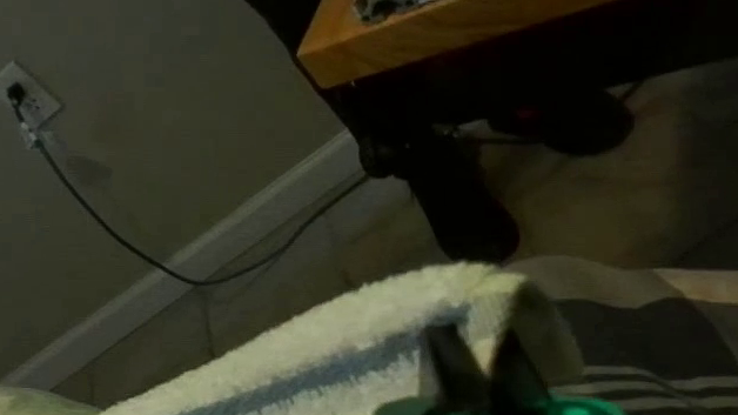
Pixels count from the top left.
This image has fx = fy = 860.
Operator: Which is nearer to the camera, would you say: point <380, 15> or point <202, 330>?
Robot: Point <380, 15>
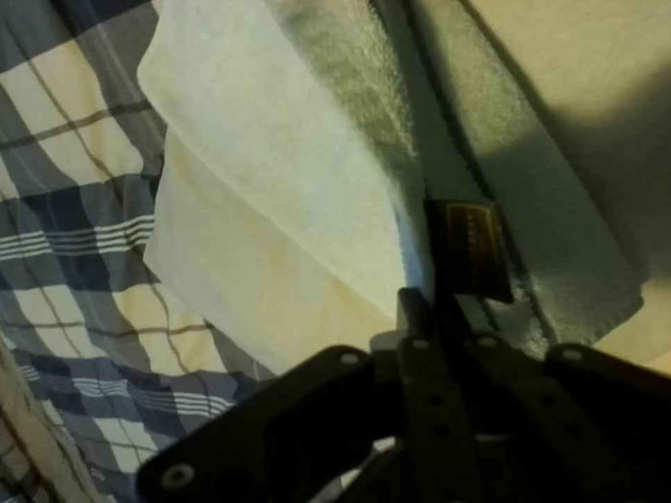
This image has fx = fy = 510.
Operator: Which is nearer to the camera, would you say: point <303, 200> or point <492, 76>?
Robot: Point <492, 76>
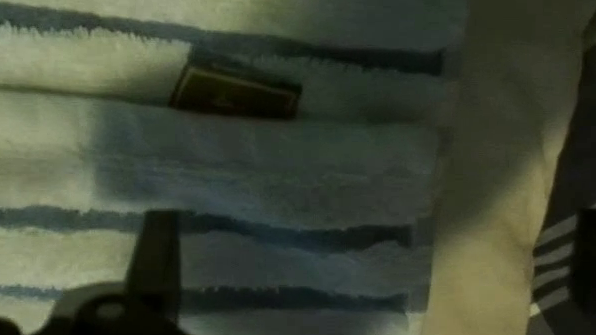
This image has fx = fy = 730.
Operator: Which is nearer to the camera, would you say: point <354, 189> or point <539, 320>?
Robot: Point <354, 189>
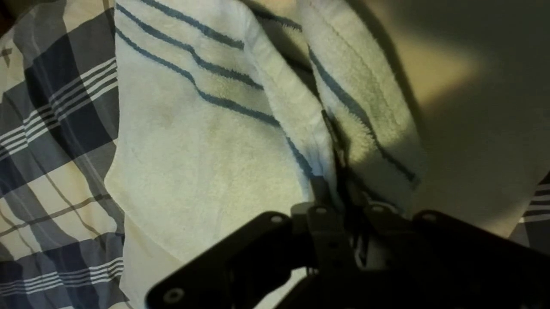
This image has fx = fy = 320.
Operator: Which is nearer to the camera, would you say: point <115, 262> or point <511, 59>?
Robot: Point <511, 59>
